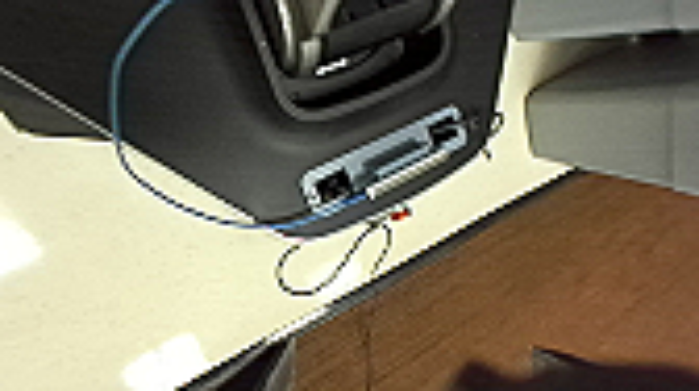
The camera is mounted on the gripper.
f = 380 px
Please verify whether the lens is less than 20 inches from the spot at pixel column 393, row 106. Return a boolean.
true

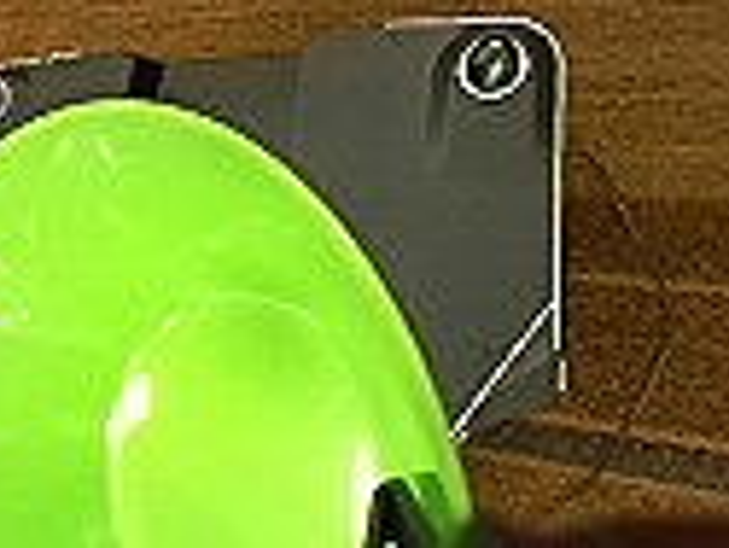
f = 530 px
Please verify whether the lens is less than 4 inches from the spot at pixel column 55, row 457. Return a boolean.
false

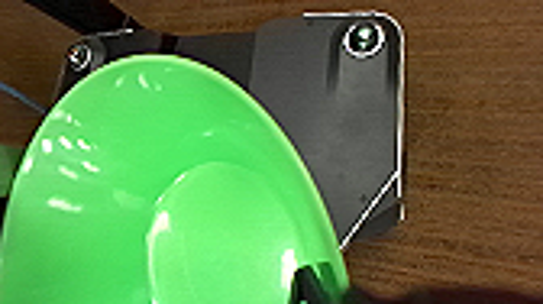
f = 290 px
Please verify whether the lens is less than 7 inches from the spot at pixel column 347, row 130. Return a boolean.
false

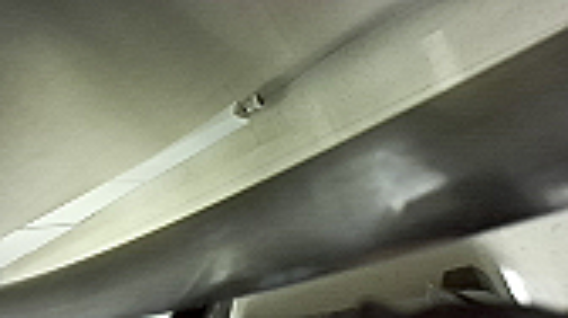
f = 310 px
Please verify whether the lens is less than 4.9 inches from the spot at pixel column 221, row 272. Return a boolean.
false

